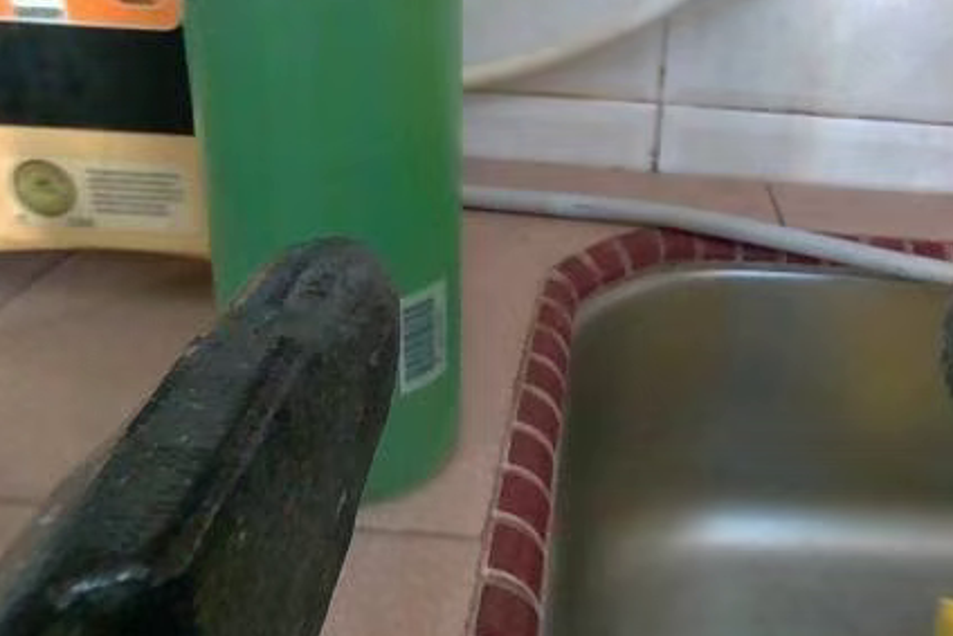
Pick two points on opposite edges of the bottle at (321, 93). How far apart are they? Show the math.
Real size ≈ 5.8 cm
Endpoints: (193, 97), (463, 90)
Apparent size = √((463 − 193)² + (97 − 90)²) = 270 px
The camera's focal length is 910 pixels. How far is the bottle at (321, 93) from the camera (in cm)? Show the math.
Distance from the camera = focal length × real size ÷ apparent size = 910 × 5.8 ÷ 270 = 19.5 cm
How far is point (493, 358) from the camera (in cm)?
29.6
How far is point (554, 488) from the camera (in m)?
0.258
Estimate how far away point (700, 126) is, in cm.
45.8
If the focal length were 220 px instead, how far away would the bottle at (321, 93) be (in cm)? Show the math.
Distance from the camera = focal length × real size ÷ apparent size = 220 × 5.8 ÷ 270 = 4.7 cm
